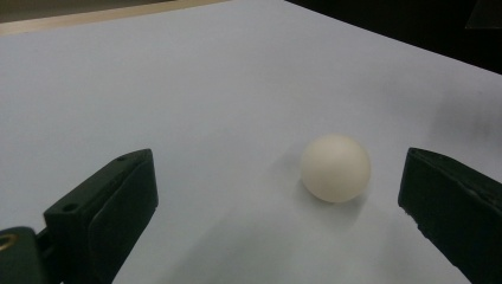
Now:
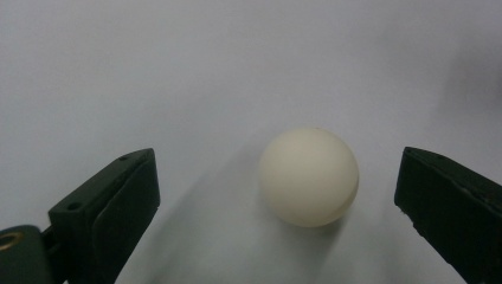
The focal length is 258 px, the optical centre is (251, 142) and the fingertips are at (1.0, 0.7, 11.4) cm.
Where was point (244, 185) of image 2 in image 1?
[285, 178]
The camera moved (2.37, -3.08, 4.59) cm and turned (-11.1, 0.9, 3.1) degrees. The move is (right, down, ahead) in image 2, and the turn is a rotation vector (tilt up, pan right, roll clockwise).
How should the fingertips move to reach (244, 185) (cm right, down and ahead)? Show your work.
In image 1: (285, 178)
Lens distortion: small
Corrected for the turn = (285, 178) rotated by (11.1, -0.9, -3.1) degrees = (281, 126)
Disparity in y = 126 - 185 = -59 px
Pixels from centre = 126 - 142 = -16 px
Depth = (focal length × move down - pixels from centre × move ahead) / disparity = (258 × (-3.08) - (-16) × 4.59) / (-59) = (-794.64 - (-73.44)) / (-59) = -721.2 / (-59) = 12.2 cm
Right of the camera = (x - centre x) × depth / focal length = (244 - 251) × 12.2 / 258 = -0.3 cm
Down from the camera = (y - centre y) × depth / focal length = (185 - 142) × 12.2 / 258 = 2.0 cm
Offset = (right, down, depth) - fingertips = (-0.3, 2.0, 12.2) - (1.0, 0.7, 11.4) = (-1.3, 1.3, 0.8) cm
Between the fingers? maybe
